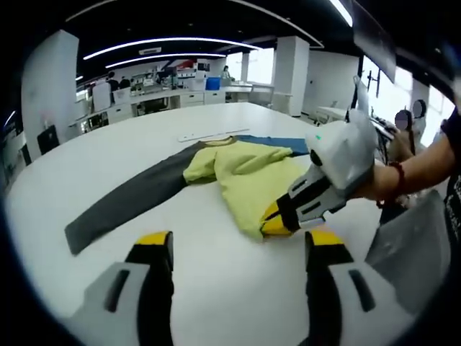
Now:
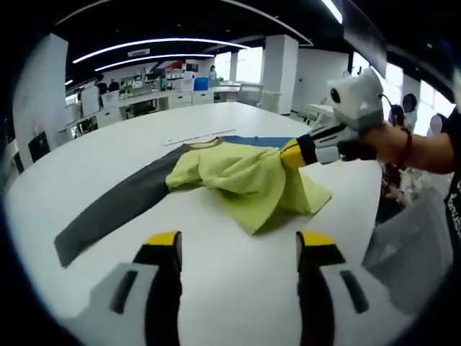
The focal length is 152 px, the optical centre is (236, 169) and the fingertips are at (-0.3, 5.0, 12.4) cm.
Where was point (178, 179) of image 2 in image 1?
[196, 174]
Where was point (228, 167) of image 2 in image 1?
[242, 164]
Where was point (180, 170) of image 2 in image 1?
[197, 165]
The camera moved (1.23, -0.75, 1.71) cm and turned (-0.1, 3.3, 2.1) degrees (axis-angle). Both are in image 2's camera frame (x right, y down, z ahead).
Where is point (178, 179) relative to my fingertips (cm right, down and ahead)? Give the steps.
Same point in image 1: (196, 174)
Lens distortion: small
Without the rotation = (196, 174) rotated by (0.1, -3.3, -2.1) degrees = (187, 175)
Shift in x = 187 - 178 = 9 px, too small to triangulate
Estimated depth: about 28.6 cm
Right of the camera: about -11.5 cm
Down from the camera: about 2.1 cm
Offset = (right, down, depth) - fingertips = (-11.5, 2.1, 28.6) - (-0.3, 5.0, 12.4) = (-11.2, -2.9, 16.2) cm
Between the fingers? no
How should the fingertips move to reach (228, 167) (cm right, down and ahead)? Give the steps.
Same point in image 1: (242, 164)
Lens distortion: small
Without the rotation = (242, 164) rotated by (0.1, -3.3, -2.1) degrees = (233, 164)
Shift in x = 233 - 228 = 5 px, too small to triangulate
Estimated depth: about 33.1 cm
Right of the camera = (x - centre x) * depth / focal length = (228 - 236) * 33.1 / 152 = -1.7 cm
Down from the camera = (y - centre y) * depth / focal length = (167 - 169) * 33.1 / 152 = -0.4 cm
Offset = (right, down, depth) - fingertips = (-1.7, -0.4, 33.1) - (-0.3, 5.0, 12.4) = (-1.4, -5.4, 20.7) cm
Between the fingers? no
